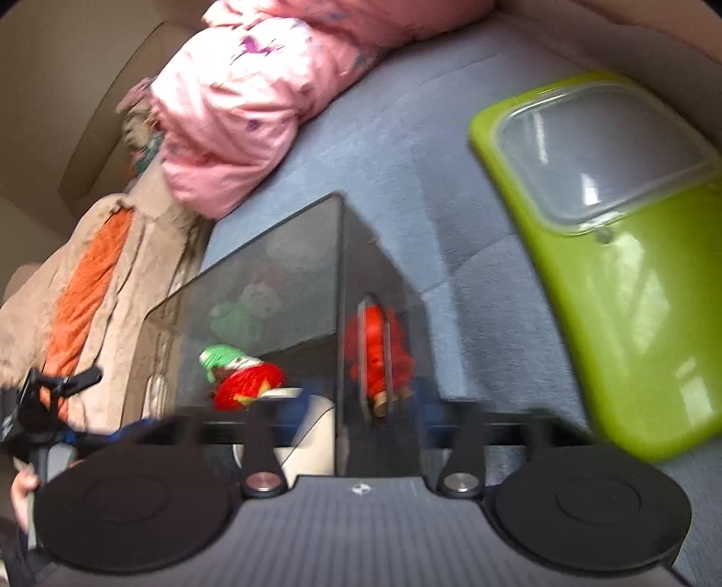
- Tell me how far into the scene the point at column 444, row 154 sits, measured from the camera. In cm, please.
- 34.6 centimetres
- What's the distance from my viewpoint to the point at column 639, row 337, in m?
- 0.149 metres
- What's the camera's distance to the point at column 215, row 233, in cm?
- 65.5 centimetres
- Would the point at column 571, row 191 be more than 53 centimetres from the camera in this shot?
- nope
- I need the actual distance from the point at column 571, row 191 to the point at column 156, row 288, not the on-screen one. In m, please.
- 0.971 metres
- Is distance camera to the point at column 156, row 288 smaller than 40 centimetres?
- nope
